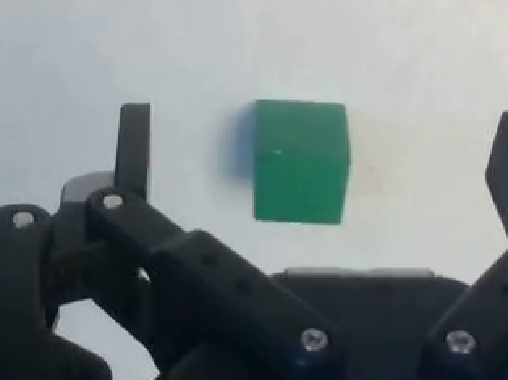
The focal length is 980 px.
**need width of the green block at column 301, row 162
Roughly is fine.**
2 inches

